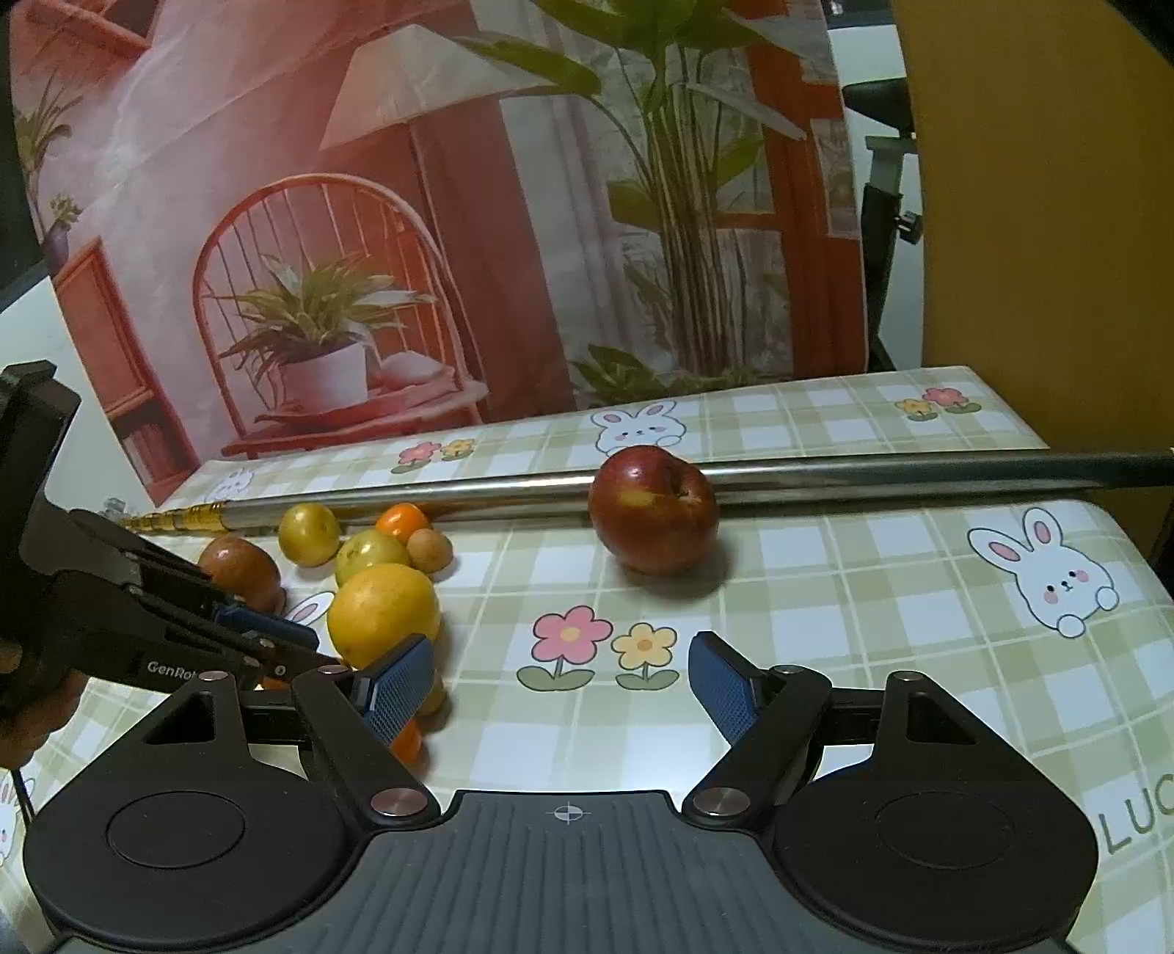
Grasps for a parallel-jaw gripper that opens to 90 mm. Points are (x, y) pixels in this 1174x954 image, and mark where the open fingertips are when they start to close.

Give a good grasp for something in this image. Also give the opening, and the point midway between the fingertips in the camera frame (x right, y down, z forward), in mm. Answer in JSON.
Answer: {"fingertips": [[586, 542], [719, 485]], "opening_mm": 79, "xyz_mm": [47, -2, 281]}

